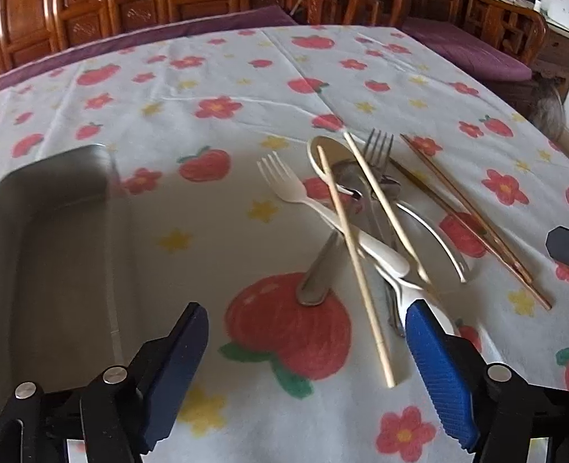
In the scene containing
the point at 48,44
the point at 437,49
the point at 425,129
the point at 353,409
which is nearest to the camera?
the point at 353,409

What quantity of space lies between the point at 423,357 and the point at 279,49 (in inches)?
21.08

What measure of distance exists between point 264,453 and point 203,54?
542 mm

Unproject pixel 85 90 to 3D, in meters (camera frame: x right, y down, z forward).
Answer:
(-0.310, -0.211, 0.421)

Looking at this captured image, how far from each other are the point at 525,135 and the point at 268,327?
0.437m

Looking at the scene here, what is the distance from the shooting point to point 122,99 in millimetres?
392

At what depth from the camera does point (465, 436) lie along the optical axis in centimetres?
6.3

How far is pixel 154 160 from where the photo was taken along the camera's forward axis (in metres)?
0.308

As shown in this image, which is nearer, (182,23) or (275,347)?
(275,347)

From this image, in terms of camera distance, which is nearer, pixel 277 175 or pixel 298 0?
pixel 277 175

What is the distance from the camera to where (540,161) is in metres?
0.336

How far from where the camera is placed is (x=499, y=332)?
0.198 meters

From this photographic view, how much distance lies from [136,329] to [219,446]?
3.19 inches

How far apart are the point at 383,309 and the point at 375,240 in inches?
1.90

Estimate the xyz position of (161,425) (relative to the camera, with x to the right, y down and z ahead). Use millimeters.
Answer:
(-33, 50, 74)

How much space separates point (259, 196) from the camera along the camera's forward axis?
0.279m

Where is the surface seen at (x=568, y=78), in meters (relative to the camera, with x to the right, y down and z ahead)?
(1.419, -0.764, 1.115)

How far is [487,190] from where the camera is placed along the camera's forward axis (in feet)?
0.965

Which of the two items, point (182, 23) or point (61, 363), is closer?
point (61, 363)

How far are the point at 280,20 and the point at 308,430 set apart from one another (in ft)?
3.681

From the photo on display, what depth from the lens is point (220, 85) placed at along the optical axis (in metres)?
0.411

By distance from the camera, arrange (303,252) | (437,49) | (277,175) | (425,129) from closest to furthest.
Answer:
1. (303,252)
2. (277,175)
3. (425,129)
4. (437,49)

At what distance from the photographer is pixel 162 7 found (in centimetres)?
96.5
